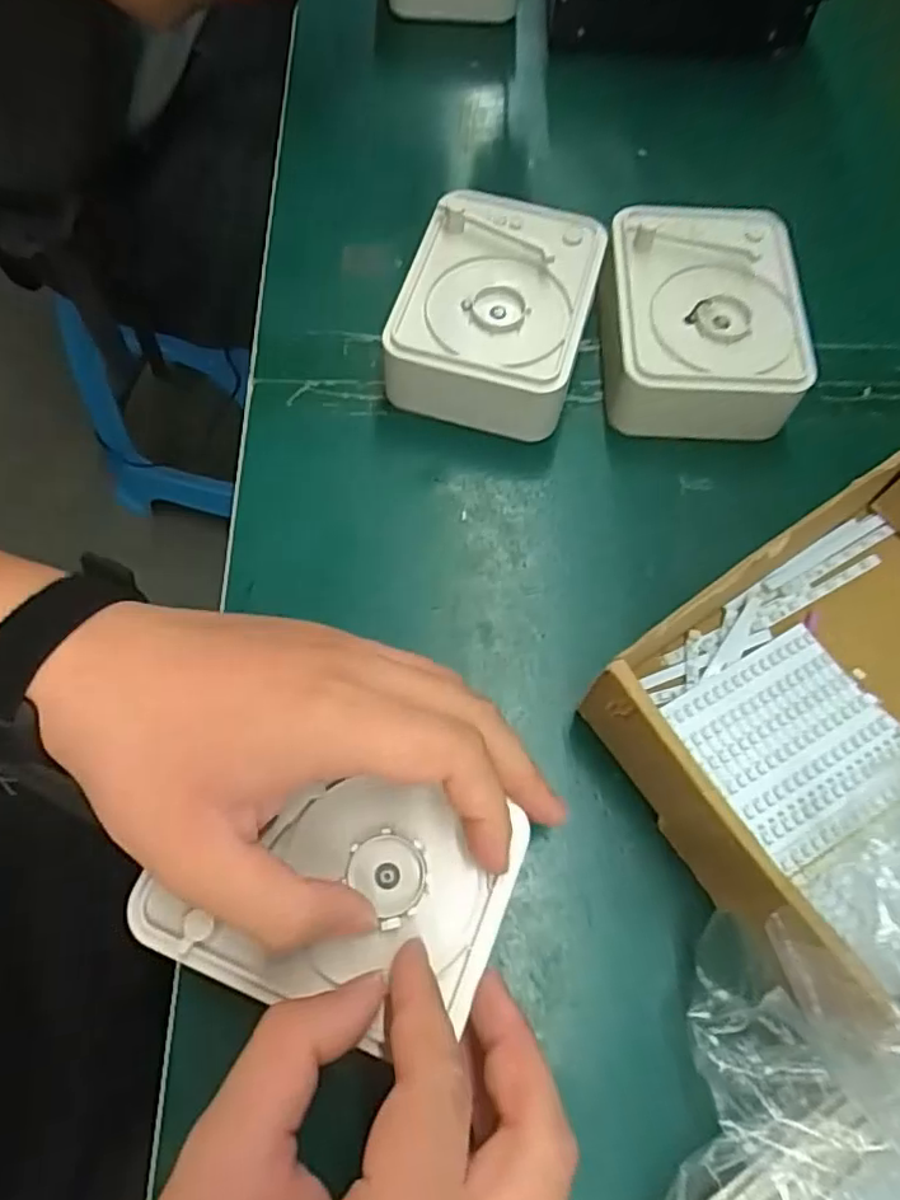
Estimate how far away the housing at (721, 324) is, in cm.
40.0
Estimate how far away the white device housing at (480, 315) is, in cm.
39.8
